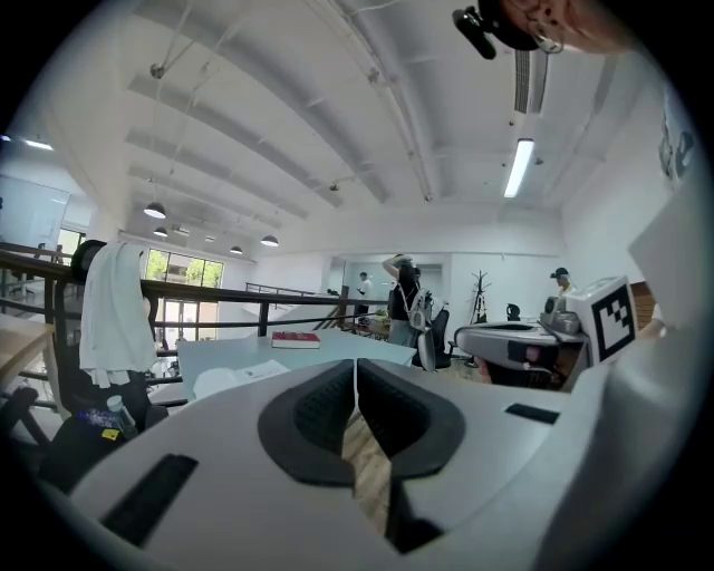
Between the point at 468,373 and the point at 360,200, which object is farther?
the point at 360,200

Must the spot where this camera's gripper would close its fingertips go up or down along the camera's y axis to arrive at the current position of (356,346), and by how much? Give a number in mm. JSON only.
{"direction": "down", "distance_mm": 388}

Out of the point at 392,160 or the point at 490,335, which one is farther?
the point at 392,160

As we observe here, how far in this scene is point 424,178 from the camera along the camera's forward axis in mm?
2843

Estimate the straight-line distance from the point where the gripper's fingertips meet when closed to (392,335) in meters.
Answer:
1.624

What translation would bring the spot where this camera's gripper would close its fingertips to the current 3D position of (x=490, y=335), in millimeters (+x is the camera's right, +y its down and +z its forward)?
(120, -2, 22)

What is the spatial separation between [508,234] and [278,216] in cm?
644.9

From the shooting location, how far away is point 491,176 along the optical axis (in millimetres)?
2373

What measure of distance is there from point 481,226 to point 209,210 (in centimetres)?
773.4

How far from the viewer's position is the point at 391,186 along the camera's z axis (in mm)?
3635

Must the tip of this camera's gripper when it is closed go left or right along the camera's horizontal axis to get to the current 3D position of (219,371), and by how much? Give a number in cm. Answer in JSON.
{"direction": "left", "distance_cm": 50.0}

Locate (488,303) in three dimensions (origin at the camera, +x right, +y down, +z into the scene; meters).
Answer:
(2.600, 0.445, 2.813)

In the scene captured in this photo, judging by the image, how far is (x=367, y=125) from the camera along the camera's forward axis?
6.918ft

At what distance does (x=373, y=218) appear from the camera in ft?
14.409

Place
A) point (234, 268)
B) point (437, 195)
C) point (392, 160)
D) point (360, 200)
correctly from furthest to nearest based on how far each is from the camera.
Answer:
point (234, 268)
point (360, 200)
point (437, 195)
point (392, 160)

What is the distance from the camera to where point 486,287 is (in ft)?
9.431

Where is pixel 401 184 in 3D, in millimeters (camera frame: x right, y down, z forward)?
(1025, -2216, 3472)

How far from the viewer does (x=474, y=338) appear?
0.472 feet

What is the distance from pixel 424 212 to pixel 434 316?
2.688m

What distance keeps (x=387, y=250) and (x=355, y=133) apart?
257.9cm

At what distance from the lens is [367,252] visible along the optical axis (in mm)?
4322

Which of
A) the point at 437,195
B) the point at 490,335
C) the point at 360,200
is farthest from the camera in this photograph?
the point at 360,200

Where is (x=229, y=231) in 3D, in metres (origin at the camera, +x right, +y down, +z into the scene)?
(-4.749, -1.877, 5.310)

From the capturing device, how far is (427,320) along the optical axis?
61.34 inches

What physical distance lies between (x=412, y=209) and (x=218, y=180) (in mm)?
4979

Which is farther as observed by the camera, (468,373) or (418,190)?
(418,190)

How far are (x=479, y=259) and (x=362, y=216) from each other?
10.301ft
